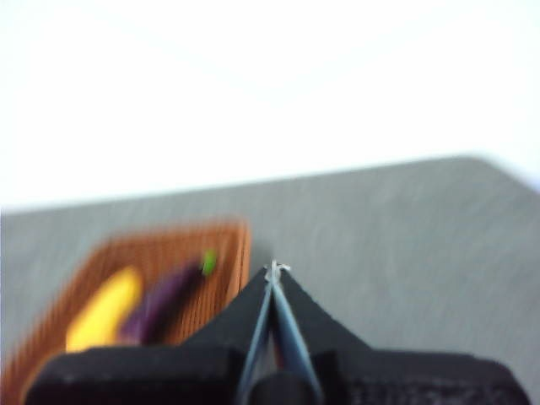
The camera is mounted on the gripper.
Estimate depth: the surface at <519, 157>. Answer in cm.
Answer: around 75.7cm
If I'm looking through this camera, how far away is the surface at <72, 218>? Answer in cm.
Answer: around 73.0cm
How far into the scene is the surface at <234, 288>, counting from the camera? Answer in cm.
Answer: around 36.5cm
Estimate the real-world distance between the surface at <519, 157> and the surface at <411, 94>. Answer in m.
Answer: around 0.267m
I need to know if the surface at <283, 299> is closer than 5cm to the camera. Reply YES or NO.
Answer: NO
